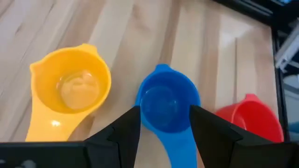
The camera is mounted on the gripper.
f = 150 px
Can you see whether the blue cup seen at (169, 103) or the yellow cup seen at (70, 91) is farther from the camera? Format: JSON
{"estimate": "blue cup"}
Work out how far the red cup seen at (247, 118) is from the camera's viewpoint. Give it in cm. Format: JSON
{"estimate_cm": 23.2}
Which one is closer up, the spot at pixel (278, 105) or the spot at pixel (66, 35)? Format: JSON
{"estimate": "spot at pixel (66, 35)"}
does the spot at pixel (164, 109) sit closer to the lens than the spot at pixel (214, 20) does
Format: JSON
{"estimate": true}
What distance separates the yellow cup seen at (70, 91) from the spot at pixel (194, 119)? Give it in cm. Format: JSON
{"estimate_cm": 16.2}
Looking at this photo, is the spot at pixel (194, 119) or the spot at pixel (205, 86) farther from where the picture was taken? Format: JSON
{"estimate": "spot at pixel (205, 86)"}
